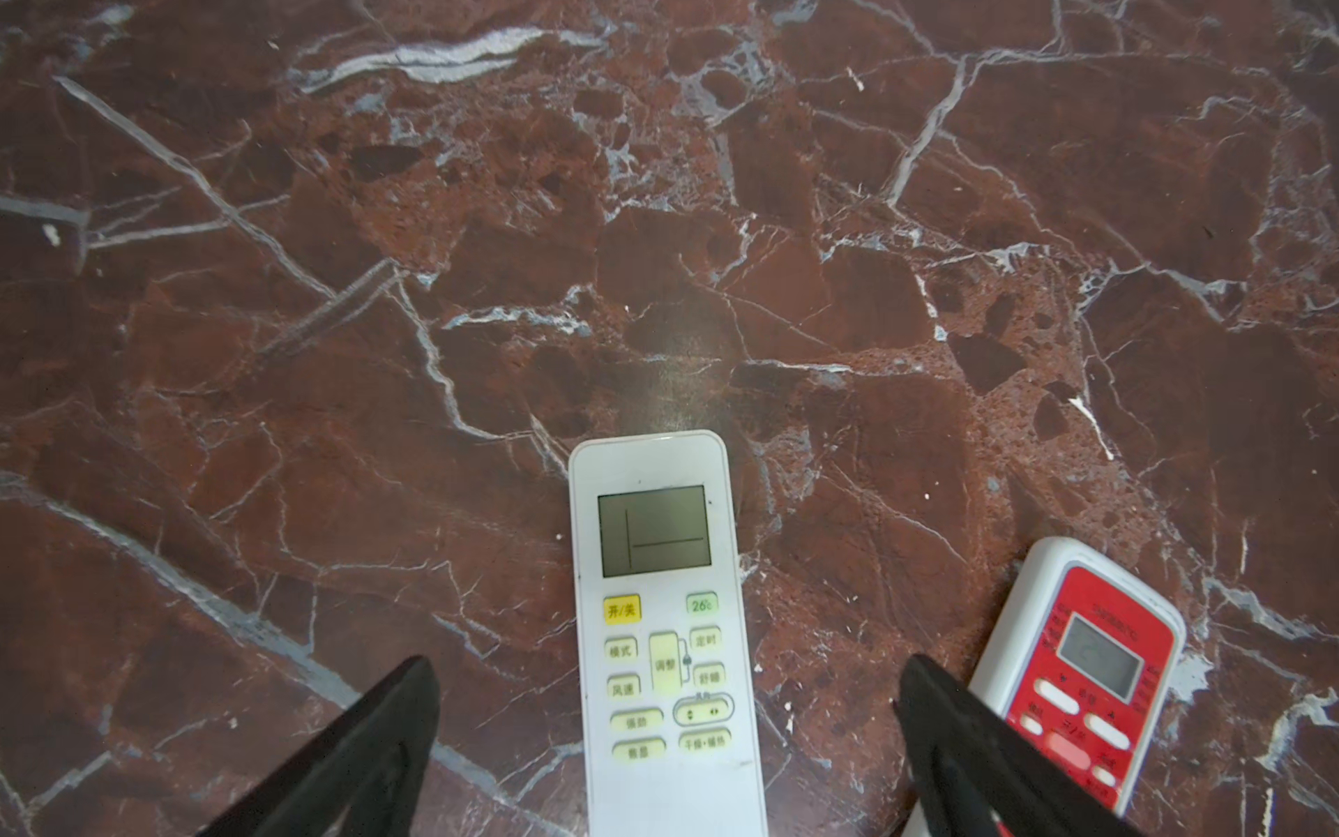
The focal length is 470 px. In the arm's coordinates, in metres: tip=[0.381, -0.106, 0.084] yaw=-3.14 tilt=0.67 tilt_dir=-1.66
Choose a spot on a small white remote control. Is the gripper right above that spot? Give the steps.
Small white remote control: pixel (667, 675)
Going straight down, the gripper lands at: (649, 626)
Error right in the picture ≈ 0.006 m
Error up in the picture ≈ -0.014 m
Picture right, in the arm's axes = (cos(yaw), sin(yaw)) = (cos(-3.14), sin(-3.14)) = (-1.000, -0.002)
Picture up, in the arm's axes = (-sin(yaw), cos(yaw)) = (0.002, -1.000)
Move = error right × picture right + error up × picture up = 0.006 × (-1.000, -0.002) + (-0.014) × (0.002, -1.000) = (-0.006, 0.014) m
New position = tip + move = (0.381, -0.106) + (-0.006, 0.014) = (0.375, -0.092) m
Length of the move = √((-0.006)² + 0.014²) = 0.015 m
Lined up (within 0.02 m)? 0.015 < 0.02, so yes
